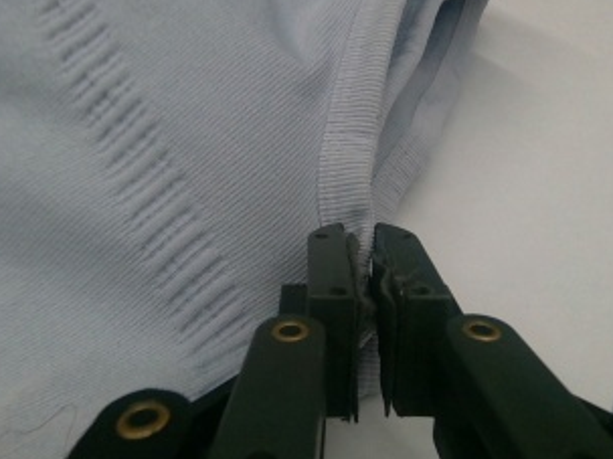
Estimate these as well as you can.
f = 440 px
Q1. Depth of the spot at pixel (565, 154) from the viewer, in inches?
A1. 6.9 in or so.

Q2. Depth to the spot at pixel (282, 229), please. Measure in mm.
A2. About 119 mm from the camera.

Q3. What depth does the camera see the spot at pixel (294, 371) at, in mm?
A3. 61 mm, roughly.

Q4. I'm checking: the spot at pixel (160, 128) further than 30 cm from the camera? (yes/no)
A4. No.

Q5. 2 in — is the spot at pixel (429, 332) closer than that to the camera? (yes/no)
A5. No.

